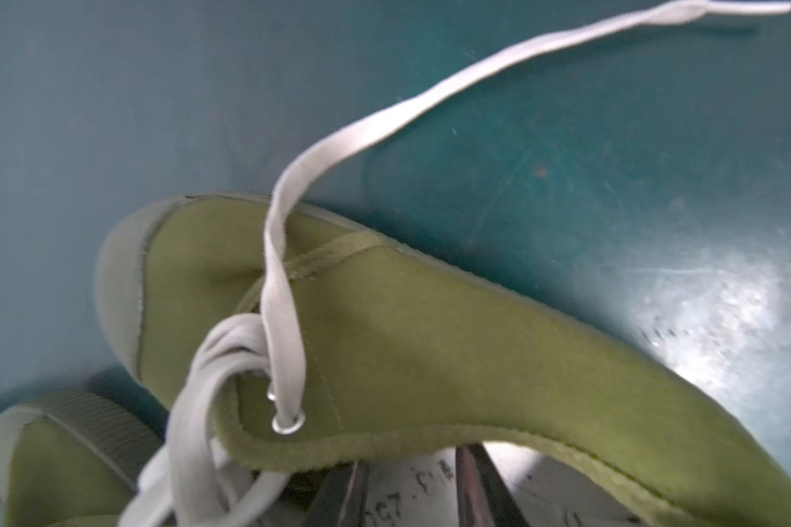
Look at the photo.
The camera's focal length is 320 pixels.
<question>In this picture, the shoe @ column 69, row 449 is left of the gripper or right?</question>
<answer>left</answer>
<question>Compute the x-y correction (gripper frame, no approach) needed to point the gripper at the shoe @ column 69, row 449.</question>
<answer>18.6 centimetres to the left, then 7.0 centimetres down</answer>
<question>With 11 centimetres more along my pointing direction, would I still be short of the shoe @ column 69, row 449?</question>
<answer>no</answer>
